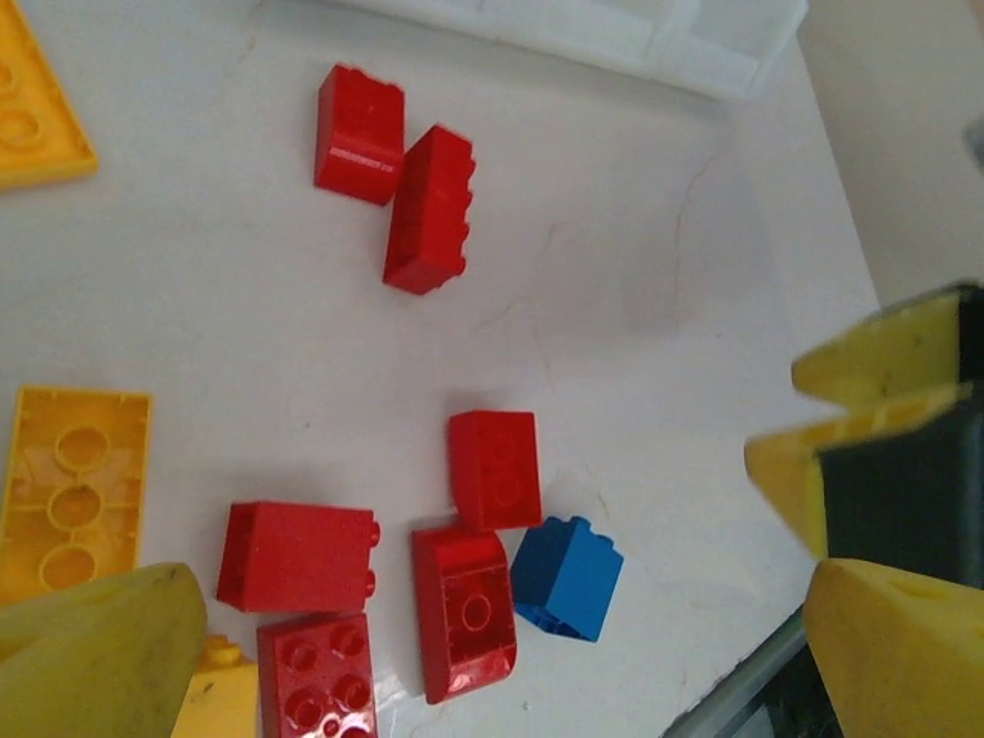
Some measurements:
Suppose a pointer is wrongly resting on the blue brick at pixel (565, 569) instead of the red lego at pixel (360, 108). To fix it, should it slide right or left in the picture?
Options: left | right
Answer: left
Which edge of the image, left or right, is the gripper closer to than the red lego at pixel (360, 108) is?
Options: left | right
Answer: right
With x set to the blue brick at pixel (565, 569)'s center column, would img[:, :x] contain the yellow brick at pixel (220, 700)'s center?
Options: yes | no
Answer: yes
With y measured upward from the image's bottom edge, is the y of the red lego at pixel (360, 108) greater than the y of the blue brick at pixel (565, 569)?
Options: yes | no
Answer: yes
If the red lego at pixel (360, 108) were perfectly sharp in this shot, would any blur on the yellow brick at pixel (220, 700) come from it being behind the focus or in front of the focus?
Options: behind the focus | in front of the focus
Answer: in front of the focus
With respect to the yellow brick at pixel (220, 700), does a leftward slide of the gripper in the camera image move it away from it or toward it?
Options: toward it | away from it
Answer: toward it
